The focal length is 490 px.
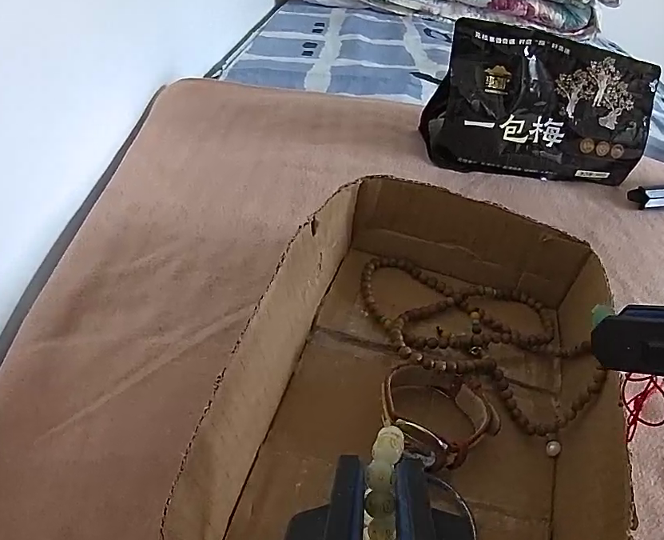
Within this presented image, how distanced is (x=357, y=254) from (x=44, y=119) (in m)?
0.257

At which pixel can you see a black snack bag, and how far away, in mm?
[542, 115], 435 mm

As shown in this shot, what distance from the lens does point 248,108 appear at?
50.8 cm

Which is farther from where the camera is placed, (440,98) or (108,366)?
(440,98)

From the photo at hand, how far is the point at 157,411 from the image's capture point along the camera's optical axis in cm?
24.5

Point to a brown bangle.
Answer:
(439, 403)

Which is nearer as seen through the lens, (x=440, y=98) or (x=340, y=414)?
(x=340, y=414)

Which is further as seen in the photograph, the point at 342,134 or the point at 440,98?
the point at 342,134

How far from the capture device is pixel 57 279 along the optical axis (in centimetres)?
30.8

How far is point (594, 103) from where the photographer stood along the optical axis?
0.428 meters

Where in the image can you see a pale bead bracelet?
(384, 515)

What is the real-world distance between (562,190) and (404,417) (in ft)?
1.100

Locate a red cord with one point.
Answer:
(646, 403)

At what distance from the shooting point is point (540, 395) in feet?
0.870

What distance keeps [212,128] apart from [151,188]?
0.366 feet

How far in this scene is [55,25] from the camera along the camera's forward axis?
29.3 centimetres

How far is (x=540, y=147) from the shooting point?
0.452m

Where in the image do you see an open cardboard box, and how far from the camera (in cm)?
[247, 395], 21.4 cm

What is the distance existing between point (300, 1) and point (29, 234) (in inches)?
37.60

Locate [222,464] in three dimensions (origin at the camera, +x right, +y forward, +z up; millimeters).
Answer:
(-47, 191, -79)

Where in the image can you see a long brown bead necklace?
[455,315]

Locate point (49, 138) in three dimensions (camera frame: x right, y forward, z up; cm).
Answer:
(-21.4, 32.3, 10.7)

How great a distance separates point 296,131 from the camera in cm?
48.4
